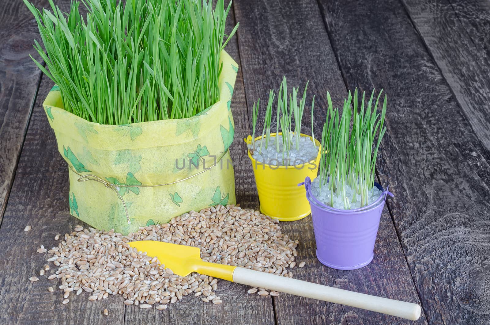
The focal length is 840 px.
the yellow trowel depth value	0.584 meters
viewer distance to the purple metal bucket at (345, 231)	0.598 meters
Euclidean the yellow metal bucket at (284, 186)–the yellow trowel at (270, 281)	0.089 meters
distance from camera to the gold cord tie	0.629 meters
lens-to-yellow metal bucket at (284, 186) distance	0.645 meters
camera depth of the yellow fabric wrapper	0.614 meters
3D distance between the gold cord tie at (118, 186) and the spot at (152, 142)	0.049 meters
